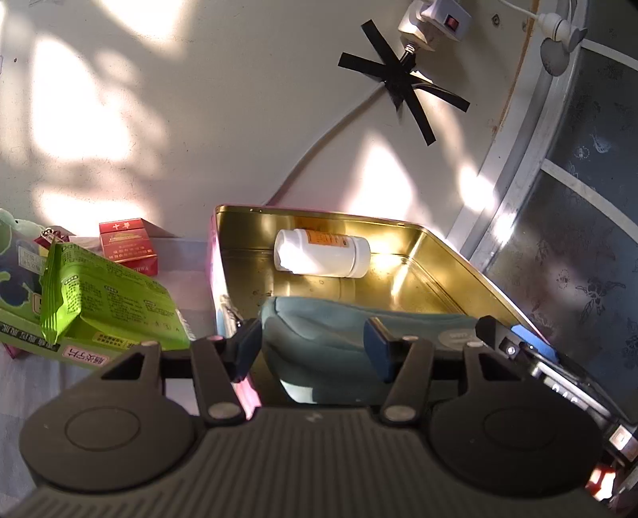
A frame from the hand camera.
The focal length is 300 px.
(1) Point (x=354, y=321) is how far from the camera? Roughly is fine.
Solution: About 0.16 metres from the camera.
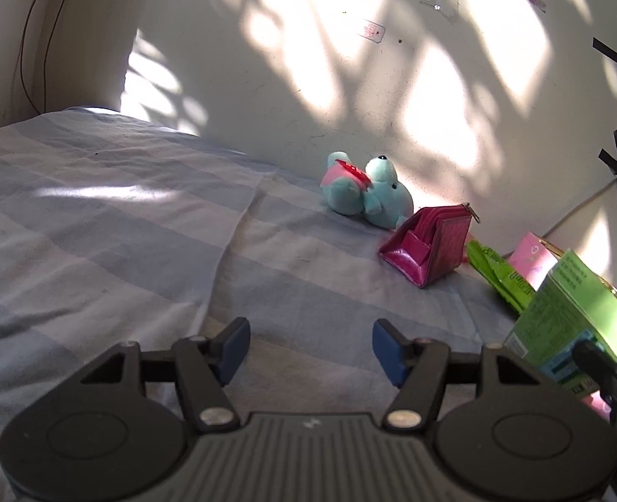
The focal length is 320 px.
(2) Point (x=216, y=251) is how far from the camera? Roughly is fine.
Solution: About 0.21 metres from the camera.
